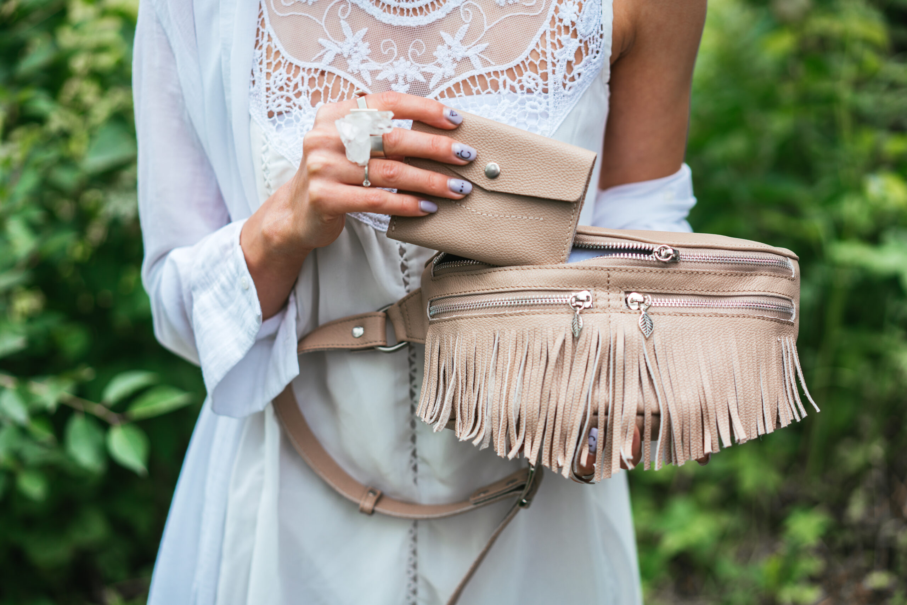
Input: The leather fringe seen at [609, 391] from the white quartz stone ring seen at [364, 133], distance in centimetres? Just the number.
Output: 18.8
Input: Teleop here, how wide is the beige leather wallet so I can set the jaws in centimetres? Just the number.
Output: 11.2
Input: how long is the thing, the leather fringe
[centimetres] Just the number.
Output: 20.6
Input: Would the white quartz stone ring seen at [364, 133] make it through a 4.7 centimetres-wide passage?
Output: Yes
